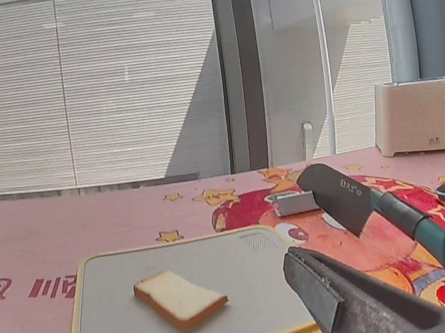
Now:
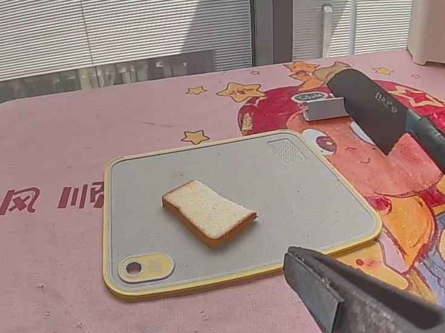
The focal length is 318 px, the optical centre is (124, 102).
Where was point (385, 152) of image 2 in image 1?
[357, 234]
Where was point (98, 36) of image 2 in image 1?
[83, 157]
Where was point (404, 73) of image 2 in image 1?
[374, 166]
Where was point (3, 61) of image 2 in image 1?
out of view
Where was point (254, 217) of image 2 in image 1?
[225, 301]
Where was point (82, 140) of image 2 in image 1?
[58, 241]
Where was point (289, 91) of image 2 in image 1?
[262, 193]
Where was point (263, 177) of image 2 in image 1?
[235, 267]
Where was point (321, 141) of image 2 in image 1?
[293, 232]
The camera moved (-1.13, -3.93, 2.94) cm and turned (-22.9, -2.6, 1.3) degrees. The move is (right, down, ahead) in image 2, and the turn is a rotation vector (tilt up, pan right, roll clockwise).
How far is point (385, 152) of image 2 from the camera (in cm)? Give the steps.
In image 1: (357, 234)
Lens distortion: too large to triangulate
Depth by eye ≈ 31.8 cm
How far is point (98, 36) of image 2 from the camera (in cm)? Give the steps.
In image 1: (83, 157)
Lens distortion: small
Without the rotation = (83, 157) rotated by (22.9, 2.6, -1.3) degrees = (97, 29)
Parallax in y = 29 - 36 = -7 px, too small to triangulate
Depth by eye ≈ 103.3 cm
